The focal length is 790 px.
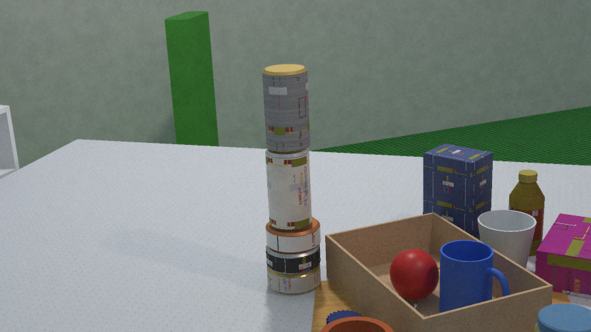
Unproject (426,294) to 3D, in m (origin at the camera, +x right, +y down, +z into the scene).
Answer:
(0.193, 0.190, 1.172)

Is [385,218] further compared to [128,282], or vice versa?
[385,218]

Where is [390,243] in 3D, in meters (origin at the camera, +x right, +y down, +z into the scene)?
(0.157, 0.128, 1.309)

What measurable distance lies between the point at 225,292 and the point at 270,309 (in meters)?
0.096

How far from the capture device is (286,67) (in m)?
1.163

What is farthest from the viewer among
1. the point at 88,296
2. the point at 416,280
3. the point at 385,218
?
the point at 385,218

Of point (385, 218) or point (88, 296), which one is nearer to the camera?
point (88, 296)

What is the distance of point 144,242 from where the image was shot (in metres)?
1.459

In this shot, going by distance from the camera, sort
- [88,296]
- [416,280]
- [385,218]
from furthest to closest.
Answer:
[385,218] → [88,296] → [416,280]

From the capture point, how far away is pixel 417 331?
40.06 inches

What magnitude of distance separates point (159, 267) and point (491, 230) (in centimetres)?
55.3

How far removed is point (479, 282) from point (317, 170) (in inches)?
29.38

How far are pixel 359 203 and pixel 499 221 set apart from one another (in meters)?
0.363

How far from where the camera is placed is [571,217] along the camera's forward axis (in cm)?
131.4

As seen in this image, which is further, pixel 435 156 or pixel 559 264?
pixel 435 156

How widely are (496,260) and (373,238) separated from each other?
20.9 cm

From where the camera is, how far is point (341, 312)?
3.790 feet

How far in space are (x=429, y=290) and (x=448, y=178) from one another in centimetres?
22.1

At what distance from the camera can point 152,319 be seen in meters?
1.185

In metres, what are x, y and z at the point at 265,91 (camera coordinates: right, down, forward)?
(-0.044, -0.108, 1.156)

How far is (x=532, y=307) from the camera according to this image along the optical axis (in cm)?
106.3

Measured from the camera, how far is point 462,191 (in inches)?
50.93

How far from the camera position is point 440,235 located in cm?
131.3
